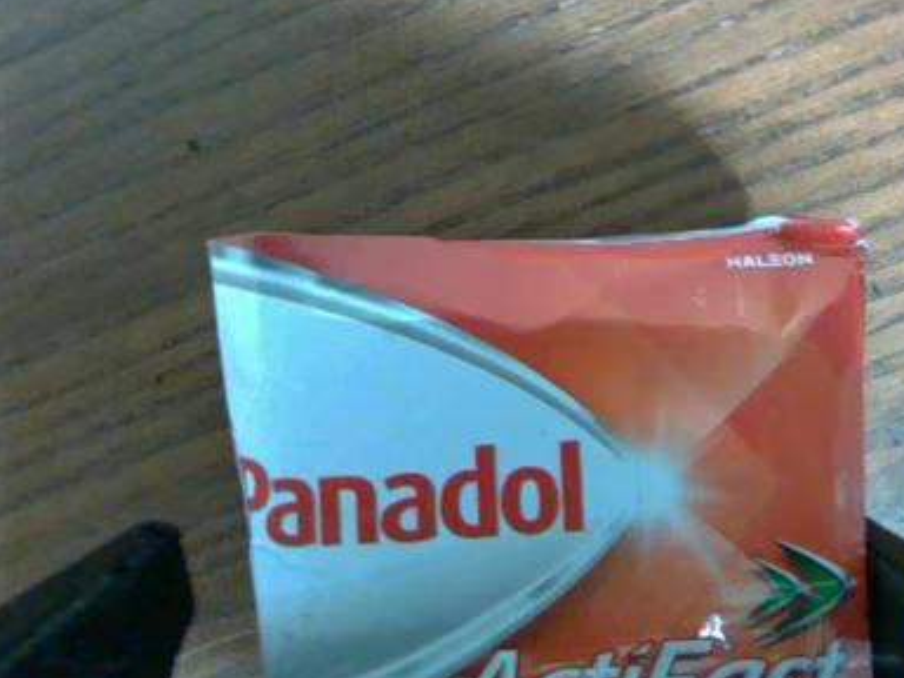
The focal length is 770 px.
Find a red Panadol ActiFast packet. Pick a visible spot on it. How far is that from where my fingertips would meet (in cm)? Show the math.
Where the fingertips would meet: pixel (477, 559), depth ≈ 9.5 cm
Red Panadol ActiFast packet: pixel (552, 417), depth ≈ 7.6 cm
Forward = object depth − fingertip depth = 7.6 − 9.5 = -1.9 cm
Right of the fingertips ≈ 0.8 cm
Down from the fingertips ≈ -2.1 cm
Total distance = √(forward² + right² + down²) = √((-1.9)² + 0.8² + (-2.1)²) = 2.9 cm
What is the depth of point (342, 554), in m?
0.076
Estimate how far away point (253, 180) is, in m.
0.118
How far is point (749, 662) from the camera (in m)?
0.078
